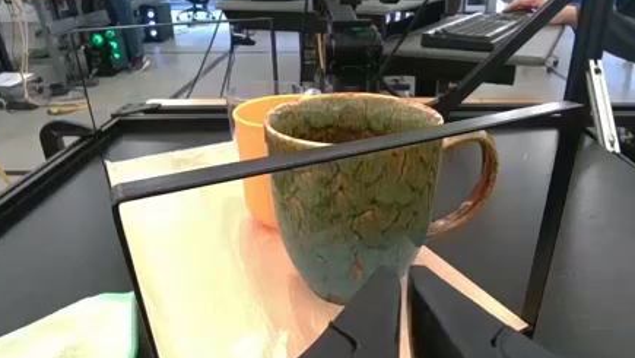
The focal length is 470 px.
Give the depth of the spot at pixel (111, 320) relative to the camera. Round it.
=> Approximately 34 cm
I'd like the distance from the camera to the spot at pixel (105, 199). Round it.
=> Approximately 56 cm
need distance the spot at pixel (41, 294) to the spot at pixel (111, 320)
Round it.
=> Approximately 10 cm
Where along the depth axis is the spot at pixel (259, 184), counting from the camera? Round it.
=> Approximately 40 cm
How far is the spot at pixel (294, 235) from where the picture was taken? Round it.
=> Approximately 28 cm
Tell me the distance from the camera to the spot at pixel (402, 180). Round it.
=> Approximately 25 cm
